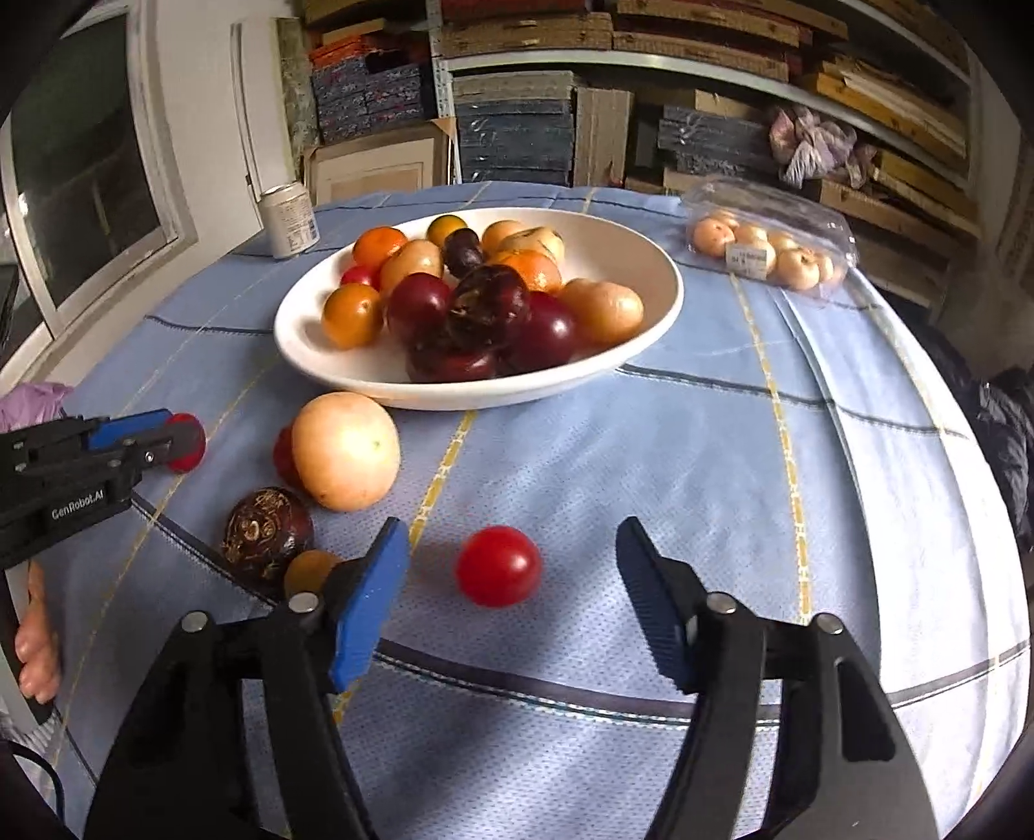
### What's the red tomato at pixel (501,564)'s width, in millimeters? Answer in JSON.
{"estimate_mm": 26}

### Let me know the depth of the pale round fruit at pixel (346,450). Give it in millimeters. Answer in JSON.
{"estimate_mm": 133}

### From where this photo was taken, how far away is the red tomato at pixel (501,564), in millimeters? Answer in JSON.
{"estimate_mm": 113}

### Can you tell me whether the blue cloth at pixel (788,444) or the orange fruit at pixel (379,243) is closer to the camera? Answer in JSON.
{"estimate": "blue cloth"}

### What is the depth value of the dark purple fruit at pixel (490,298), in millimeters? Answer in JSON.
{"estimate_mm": 154}

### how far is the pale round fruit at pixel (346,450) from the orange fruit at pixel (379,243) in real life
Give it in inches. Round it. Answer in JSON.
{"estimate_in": 8}

